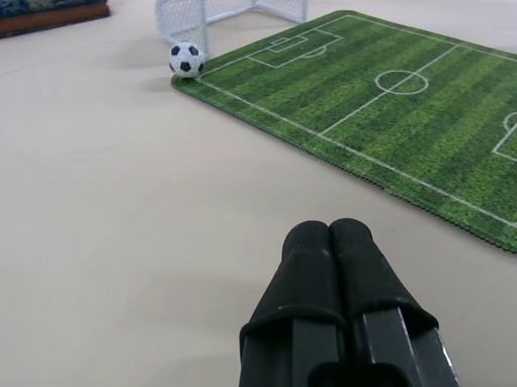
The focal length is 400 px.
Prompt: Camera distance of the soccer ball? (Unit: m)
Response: 0.255 metres

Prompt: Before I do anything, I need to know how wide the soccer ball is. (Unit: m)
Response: 0.021 metres

